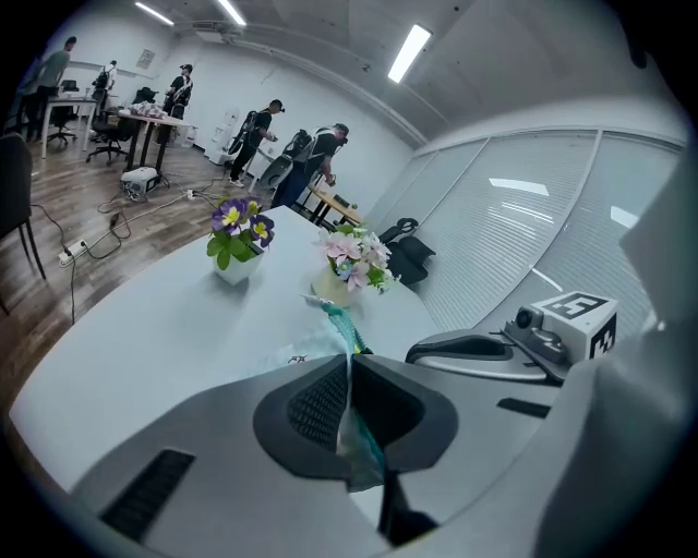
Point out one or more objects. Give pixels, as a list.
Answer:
- pouch (336, 323)

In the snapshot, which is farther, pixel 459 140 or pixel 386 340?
pixel 459 140

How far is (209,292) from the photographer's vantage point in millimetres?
223

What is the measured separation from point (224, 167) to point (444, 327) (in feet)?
14.816

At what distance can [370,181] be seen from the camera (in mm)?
3100

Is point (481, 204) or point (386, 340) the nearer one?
point (386, 340)

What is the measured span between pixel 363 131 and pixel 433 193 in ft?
7.770

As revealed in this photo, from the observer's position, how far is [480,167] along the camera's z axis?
3.468 ft

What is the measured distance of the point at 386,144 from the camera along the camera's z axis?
2798 mm

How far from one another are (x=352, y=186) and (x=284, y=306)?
339.1 centimetres

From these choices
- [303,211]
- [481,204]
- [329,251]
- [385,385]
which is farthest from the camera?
[303,211]

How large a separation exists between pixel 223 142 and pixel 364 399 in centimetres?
452.5

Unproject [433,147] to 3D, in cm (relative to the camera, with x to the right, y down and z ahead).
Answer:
(146.0, -215.8, 217.7)

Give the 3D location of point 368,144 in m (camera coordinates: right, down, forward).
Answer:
(0.428, -2.644, 2.794)

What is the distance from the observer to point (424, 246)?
116.2 centimetres

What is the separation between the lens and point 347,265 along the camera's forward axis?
336 mm

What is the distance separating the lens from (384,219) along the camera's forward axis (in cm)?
243.4

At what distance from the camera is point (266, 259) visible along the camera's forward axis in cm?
37.9
